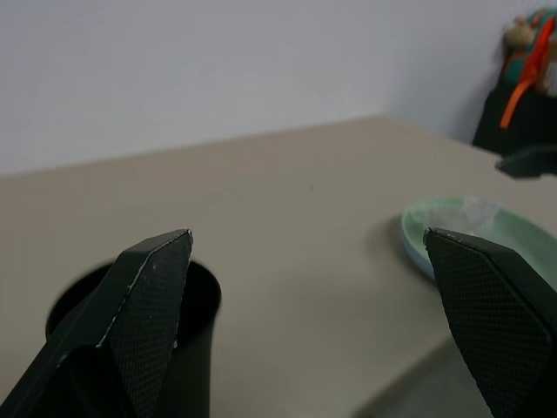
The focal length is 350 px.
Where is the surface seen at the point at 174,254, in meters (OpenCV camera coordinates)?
(-0.027, 0.011, 0.089)

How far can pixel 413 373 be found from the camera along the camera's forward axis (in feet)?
0.87

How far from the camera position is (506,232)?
426mm

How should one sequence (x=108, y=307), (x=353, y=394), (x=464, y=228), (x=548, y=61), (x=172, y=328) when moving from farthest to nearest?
(x=548, y=61) → (x=464, y=228) → (x=353, y=394) → (x=172, y=328) → (x=108, y=307)

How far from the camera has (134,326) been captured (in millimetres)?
65

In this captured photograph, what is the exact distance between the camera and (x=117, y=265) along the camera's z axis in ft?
0.24

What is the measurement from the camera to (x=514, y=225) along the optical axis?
0.42 meters

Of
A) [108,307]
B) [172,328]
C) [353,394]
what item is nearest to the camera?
[108,307]

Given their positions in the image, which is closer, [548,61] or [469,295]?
[469,295]

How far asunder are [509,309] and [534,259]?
40.7cm

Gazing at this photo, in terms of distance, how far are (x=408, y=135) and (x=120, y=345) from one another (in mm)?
855

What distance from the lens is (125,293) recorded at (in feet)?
0.21

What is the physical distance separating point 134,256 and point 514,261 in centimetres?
8.3

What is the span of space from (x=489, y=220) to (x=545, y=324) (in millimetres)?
444

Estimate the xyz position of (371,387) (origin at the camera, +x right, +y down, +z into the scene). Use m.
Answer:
(0.069, 0.131, 0.253)

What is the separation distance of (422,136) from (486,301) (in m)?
0.83

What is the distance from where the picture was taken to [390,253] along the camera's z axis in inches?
15.68

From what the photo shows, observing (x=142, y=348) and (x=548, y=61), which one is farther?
(x=548, y=61)

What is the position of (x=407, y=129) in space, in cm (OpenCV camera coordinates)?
(32.4, -20.8, 85.3)

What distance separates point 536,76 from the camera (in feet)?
3.54

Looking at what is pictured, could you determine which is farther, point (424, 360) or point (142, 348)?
point (424, 360)

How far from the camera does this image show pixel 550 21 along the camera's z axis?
1.01 metres
